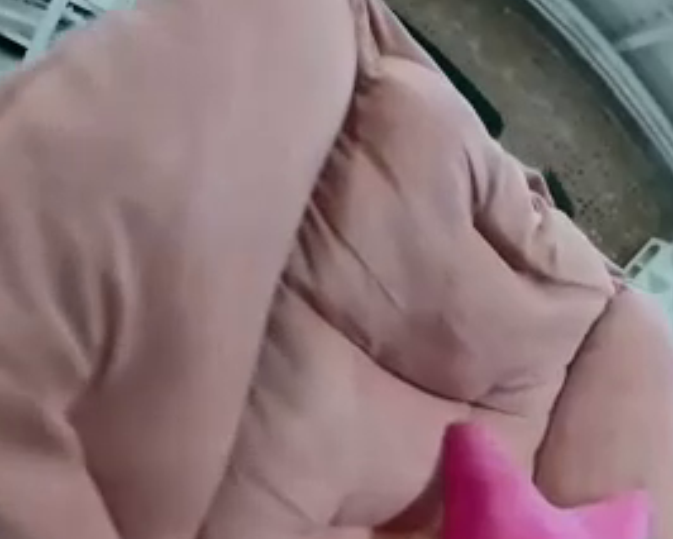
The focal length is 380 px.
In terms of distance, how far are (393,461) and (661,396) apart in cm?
33.8

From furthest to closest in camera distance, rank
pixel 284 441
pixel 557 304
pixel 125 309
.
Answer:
pixel 557 304 → pixel 284 441 → pixel 125 309

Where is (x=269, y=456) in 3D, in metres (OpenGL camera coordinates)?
(-0.048, -0.116, -0.233)

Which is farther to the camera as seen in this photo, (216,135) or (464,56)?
(464,56)

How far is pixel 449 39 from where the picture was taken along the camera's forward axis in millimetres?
2896

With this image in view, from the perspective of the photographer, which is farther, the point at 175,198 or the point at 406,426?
the point at 406,426

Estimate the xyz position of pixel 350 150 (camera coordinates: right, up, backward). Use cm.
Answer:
(0.7, 8.1, -27.4)

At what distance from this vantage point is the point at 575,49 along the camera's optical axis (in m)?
2.718

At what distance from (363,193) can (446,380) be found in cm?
17.9

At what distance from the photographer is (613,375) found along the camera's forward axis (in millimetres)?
353

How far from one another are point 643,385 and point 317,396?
378mm

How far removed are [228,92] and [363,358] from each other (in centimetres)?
20.2

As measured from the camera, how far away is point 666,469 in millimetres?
275

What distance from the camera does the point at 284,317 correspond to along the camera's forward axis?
258 mm

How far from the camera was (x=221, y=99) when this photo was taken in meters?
0.167

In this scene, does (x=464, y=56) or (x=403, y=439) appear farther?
(x=464, y=56)

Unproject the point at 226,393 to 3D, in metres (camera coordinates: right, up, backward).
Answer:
(-0.058, -0.060, -0.194)

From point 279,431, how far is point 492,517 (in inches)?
7.19

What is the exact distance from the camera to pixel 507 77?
114.13 inches

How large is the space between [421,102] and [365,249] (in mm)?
113

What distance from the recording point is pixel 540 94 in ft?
9.475

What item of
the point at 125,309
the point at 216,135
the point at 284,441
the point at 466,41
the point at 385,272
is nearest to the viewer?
the point at 125,309

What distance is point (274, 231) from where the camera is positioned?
209 mm
